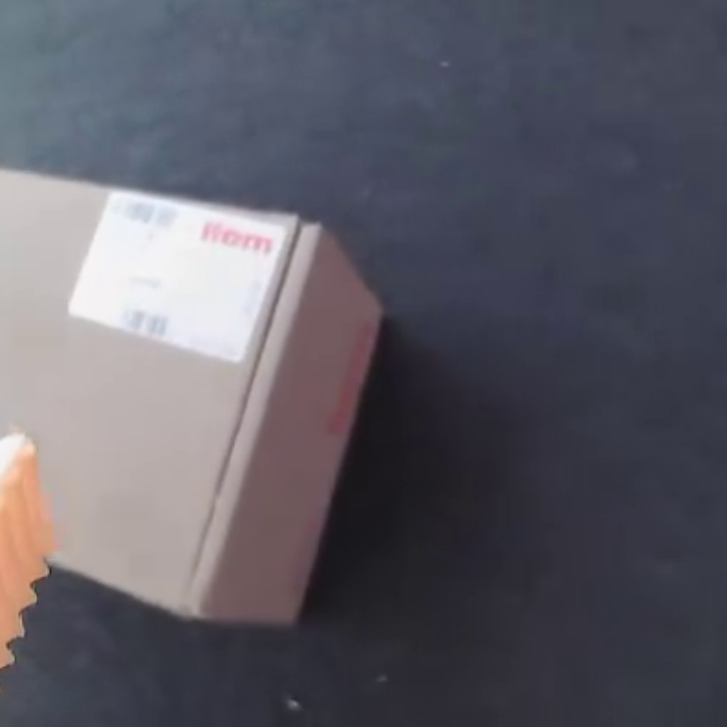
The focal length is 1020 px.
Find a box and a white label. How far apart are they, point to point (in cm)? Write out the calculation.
Box: at (116, 381), depth ≈ 30.8 cm
White label: at (178, 273), depth ≈ 31.5 cm
Offset in the image plane ≈ 3.9 cm
Depth offset = 31.5 - 30.8 = 0.7 cm
Distance = sqrt(offset in the image plane^2 + depth offset^2) = sqrt(3.9^2 + 0.7^2) = 4.0 cm
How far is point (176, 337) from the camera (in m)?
0.308
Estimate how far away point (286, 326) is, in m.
0.304
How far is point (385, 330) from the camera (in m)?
0.393
